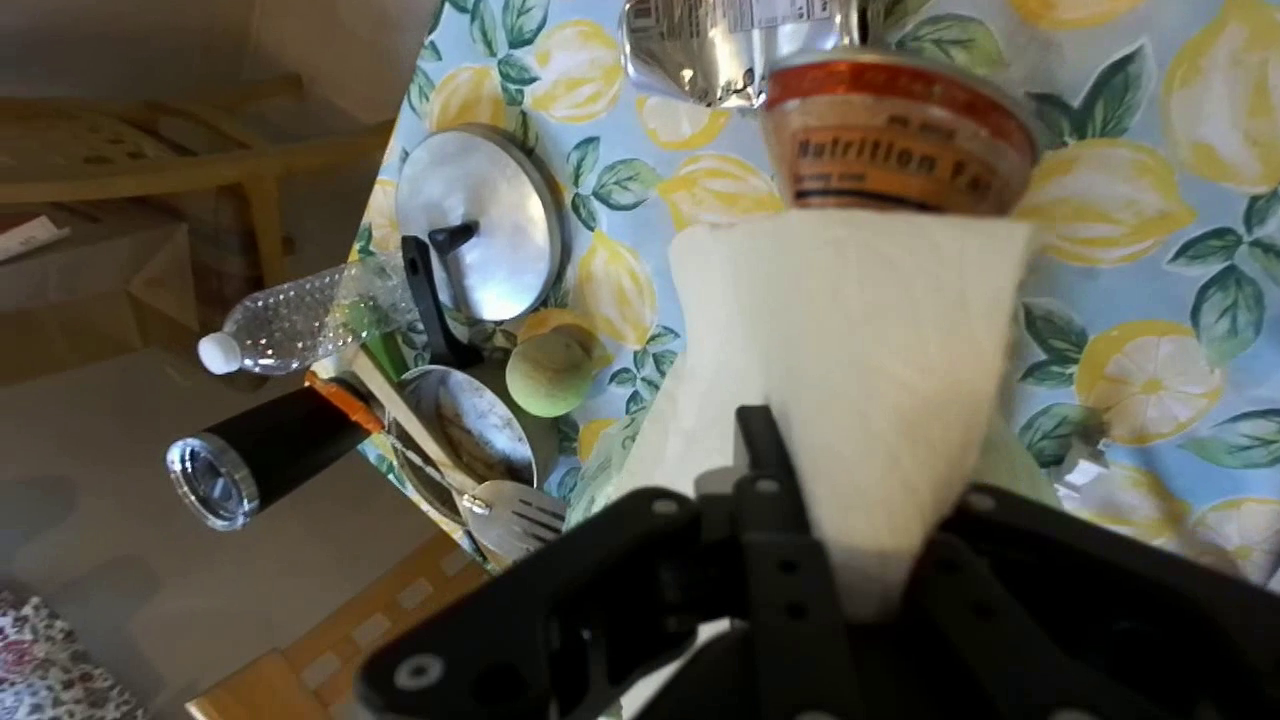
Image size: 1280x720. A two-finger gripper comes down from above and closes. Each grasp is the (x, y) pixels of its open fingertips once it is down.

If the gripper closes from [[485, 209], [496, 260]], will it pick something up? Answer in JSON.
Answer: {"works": false, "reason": "misses"}

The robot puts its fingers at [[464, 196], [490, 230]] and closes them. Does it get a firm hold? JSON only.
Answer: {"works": false, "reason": "misses"}

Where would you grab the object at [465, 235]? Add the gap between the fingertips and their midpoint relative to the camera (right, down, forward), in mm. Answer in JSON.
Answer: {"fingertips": [[448, 216], [474, 248]], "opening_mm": 32, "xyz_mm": [-145, -104, 577]}

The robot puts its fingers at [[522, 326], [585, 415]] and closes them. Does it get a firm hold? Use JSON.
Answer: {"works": true}

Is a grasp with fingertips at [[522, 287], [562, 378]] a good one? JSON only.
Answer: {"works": false, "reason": "finger_hits_object"}

